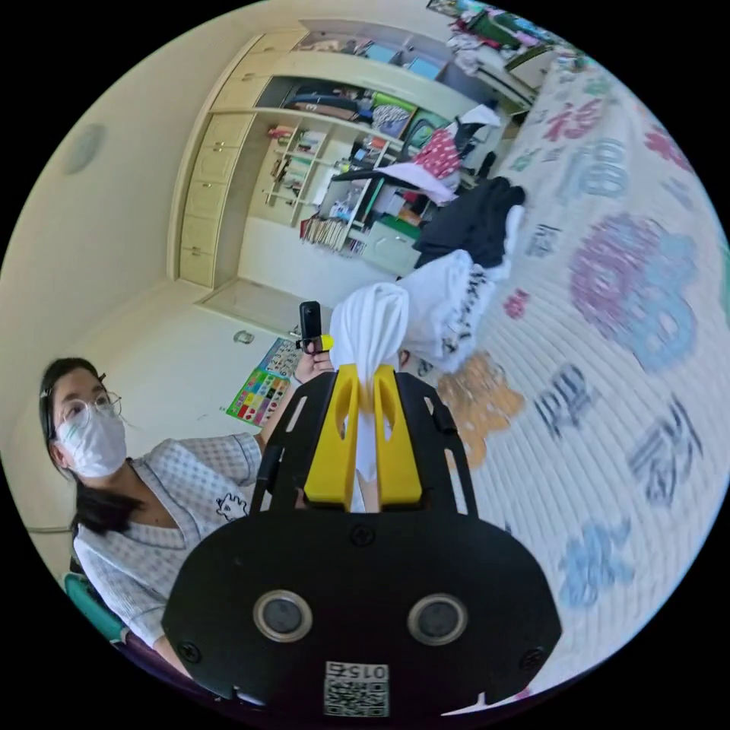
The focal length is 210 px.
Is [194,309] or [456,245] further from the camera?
[194,309]

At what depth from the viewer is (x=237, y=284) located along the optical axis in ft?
7.69

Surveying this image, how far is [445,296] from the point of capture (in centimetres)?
32.1

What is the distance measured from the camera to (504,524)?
16.4 cm

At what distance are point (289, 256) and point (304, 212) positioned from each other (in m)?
0.56

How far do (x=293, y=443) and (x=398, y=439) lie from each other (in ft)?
0.12

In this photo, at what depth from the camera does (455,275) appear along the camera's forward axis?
1.013 feet

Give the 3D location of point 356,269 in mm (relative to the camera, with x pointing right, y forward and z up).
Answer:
(-79, 2342, 1143)

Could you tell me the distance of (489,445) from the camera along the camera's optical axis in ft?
0.77

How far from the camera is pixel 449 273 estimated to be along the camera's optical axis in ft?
1.03

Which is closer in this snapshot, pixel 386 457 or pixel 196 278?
pixel 386 457

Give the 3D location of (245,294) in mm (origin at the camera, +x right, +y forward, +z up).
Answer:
(-1390, 2235, 868)

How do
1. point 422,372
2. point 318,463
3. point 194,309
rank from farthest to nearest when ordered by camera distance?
point 194,309 > point 422,372 > point 318,463

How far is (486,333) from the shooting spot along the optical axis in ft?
1.03

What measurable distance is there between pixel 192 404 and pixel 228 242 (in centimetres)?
189.7

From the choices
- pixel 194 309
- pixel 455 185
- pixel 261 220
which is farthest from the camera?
pixel 261 220

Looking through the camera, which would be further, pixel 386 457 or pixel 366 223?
pixel 366 223

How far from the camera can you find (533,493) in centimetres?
15.1

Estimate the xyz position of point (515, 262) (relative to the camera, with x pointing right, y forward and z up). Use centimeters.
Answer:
(24.9, 27.3, 17.2)

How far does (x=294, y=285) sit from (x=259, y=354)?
1.27 metres

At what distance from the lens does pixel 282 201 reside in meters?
1.87

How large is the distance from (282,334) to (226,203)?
59.64 inches

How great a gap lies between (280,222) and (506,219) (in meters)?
2.56
